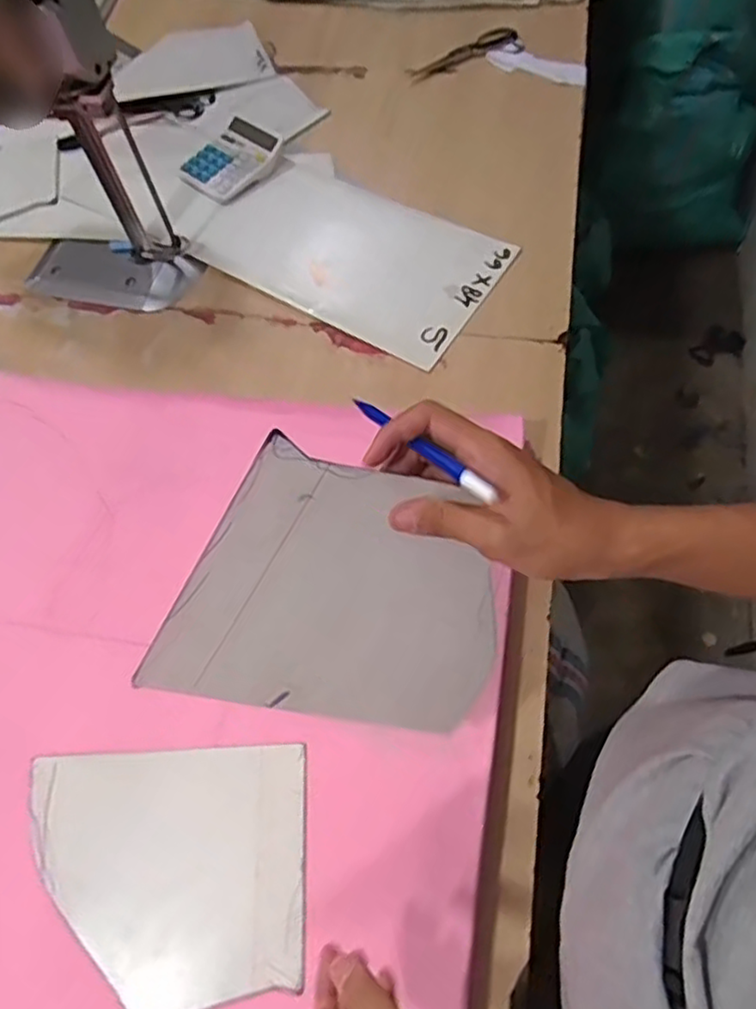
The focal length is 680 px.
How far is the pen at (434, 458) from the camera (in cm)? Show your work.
Edge pixels: (357, 399), (494, 502)
Physical size across the line of sight: about 10.5 cm
Size in the image = sqrt((494 - 357)^2 + (502 - 399)^2) = 171 px
Distance = focal length * physical size / size in the image = 680 * 10.5 / 171 = 41.8 cm
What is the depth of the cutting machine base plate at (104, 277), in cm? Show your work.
Edge pixels: (38, 262), (190, 287)
Physical size across the line of sight: about 22.4 cm
Size in the image = sqrt((190 - 38)^2 + (287 - 262)^2) = 154 px
Distance = focal length * physical size / size in the image = 680 * 22.4 / 154 = 98.9 cm
